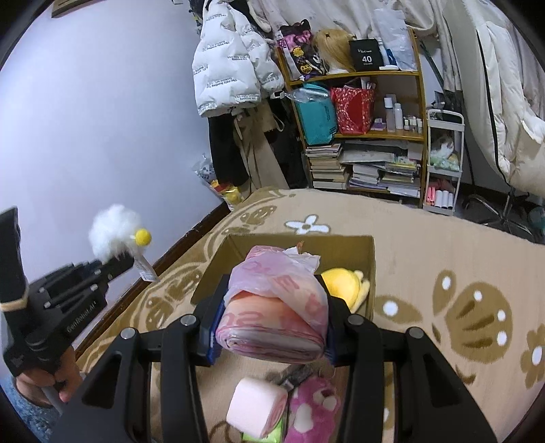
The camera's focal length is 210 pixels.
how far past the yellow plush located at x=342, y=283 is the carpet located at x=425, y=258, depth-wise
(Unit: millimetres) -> Approximately 47 millimetres.
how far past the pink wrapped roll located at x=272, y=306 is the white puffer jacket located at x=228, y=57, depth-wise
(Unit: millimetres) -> Approximately 612 millimetres.
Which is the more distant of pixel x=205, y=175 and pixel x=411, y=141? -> The more distant is pixel x=205, y=175.
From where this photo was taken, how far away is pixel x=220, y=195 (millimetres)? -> Around 1340 millimetres.
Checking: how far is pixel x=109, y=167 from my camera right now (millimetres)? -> 861 millimetres, roughly.
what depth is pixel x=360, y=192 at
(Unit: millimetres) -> Roughly 1149 millimetres.
